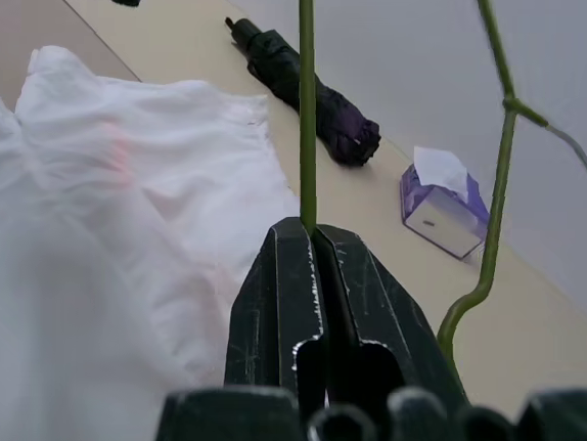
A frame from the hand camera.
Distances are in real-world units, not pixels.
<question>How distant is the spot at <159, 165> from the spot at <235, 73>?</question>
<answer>294 mm</answer>
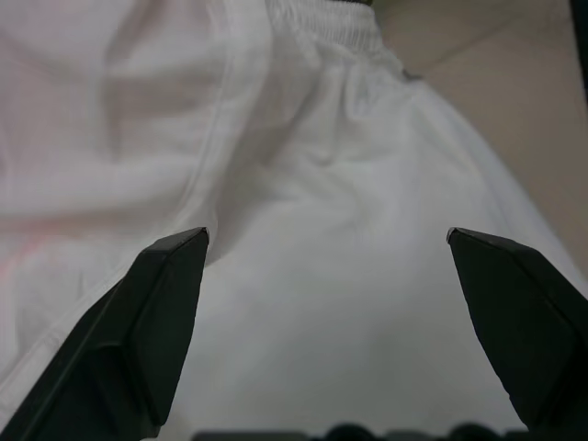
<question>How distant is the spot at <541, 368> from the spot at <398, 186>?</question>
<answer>148 mm</answer>
